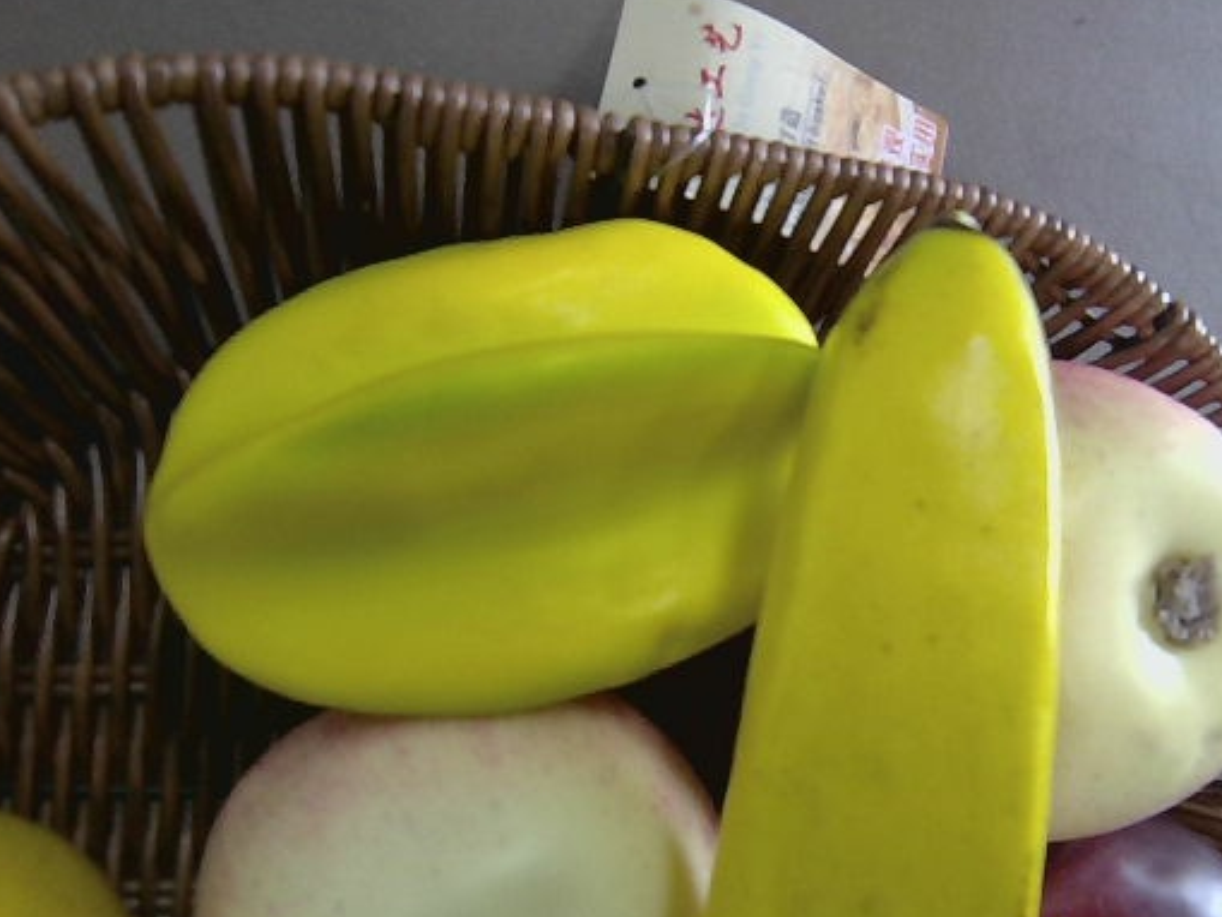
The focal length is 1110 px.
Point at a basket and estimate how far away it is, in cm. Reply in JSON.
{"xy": [123, 207], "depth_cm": 16.0}
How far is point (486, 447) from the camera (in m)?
0.140
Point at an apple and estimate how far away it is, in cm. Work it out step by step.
Pixel: (1179, 555)
Edges: (1174, 803), (1176, 402)
Size in the image = √((1176 - 1174)² + (803 - 402)²) = 401 px
Actual size ≈ 6.2 cm
Depth = focal length · actual size / size in the image = 1110 · 6.2 / 401 = 17.2 cm
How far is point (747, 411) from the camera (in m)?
0.146
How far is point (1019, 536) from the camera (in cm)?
12.8
